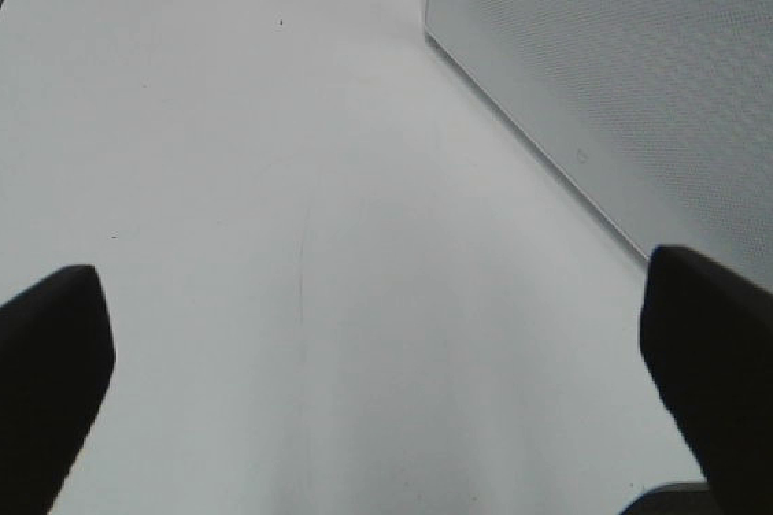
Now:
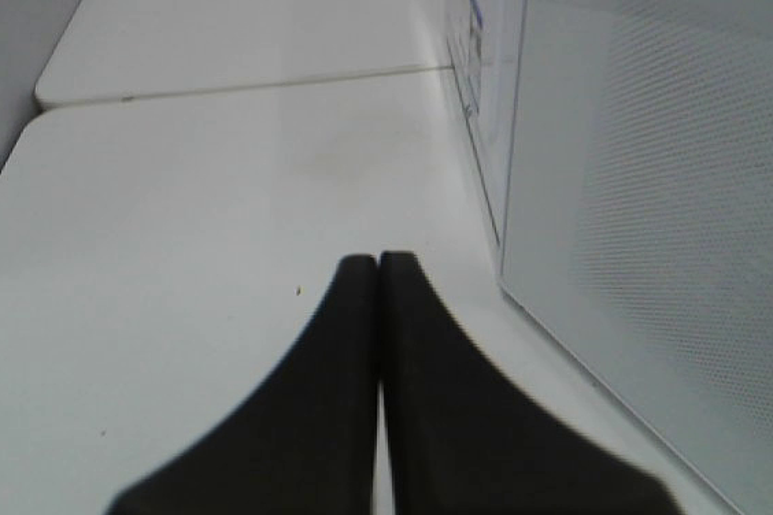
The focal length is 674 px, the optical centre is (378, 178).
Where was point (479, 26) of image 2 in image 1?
out of view
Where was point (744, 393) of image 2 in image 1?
[546, 65]
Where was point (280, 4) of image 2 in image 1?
out of view
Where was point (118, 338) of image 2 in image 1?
[150, 39]
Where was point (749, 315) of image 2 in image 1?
[551, 10]
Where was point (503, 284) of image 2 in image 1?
[425, 28]
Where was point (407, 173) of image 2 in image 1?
out of view
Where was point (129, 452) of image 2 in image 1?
[163, 102]
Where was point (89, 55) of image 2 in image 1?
out of view
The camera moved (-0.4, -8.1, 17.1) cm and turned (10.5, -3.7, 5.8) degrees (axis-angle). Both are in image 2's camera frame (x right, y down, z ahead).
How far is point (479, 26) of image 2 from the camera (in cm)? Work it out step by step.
In image 1: out of view, so can't triangulate
Depth ≈ 38.5 cm
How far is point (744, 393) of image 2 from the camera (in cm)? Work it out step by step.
In image 1: (546, 65)
Lens distortion: small
With the camera's turn undone = (546, 65) rotated by (-10.5, 3.7, -5.8) degrees = (584, 170)
Parallax in y = 170 − 393 = -223 px
Pixels from centre = 170 − 178 = -8 px
Depth = (focal length × move down − pixels from centre × move ahead) / parallax = (674 × (-8.1) − (-8) × 17.1) / (-223) = (-5459.4 − (-136.8)) / (-223) = -5322.6 / (-223) = 23.9 cm
